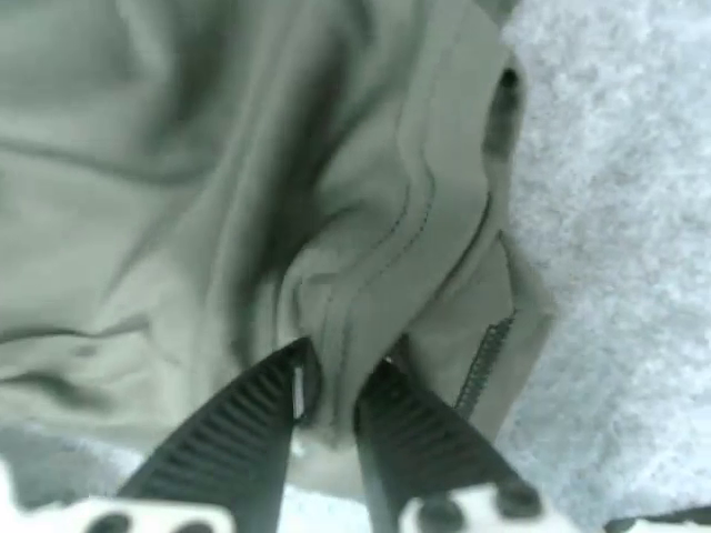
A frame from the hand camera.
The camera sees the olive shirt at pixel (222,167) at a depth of 14 centimeters.
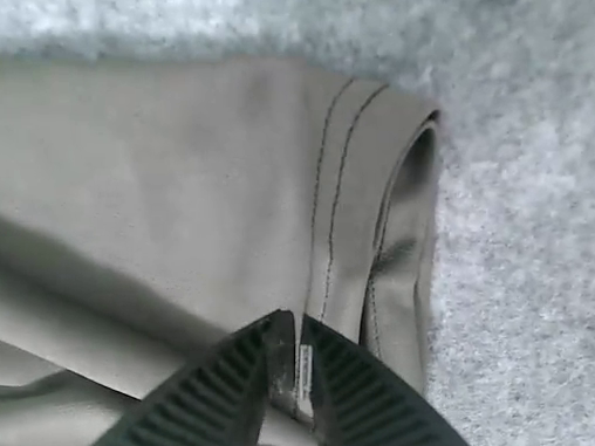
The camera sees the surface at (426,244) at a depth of 14 centimeters.
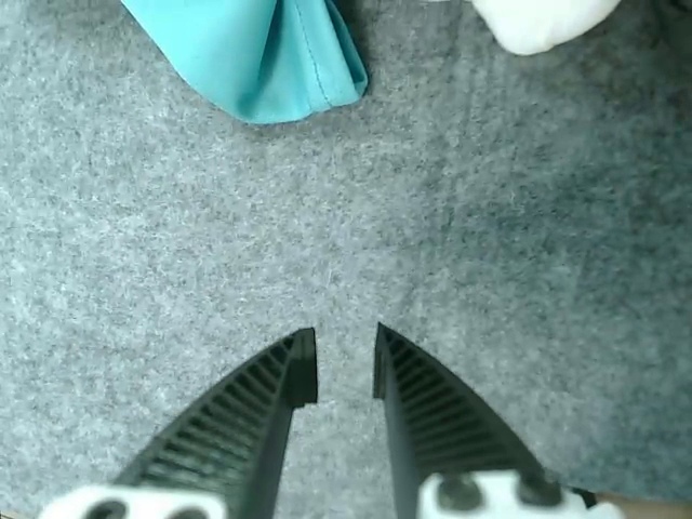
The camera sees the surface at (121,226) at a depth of 20 centimeters.
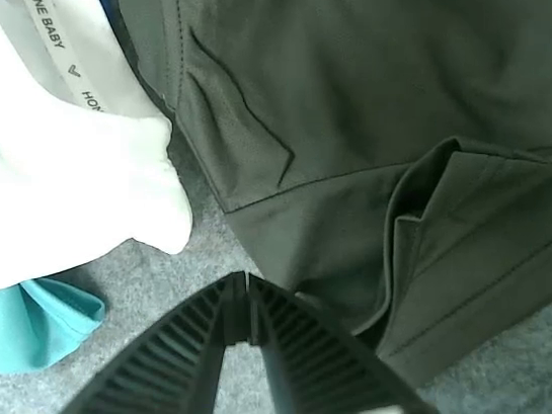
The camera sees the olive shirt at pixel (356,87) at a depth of 19 centimeters.
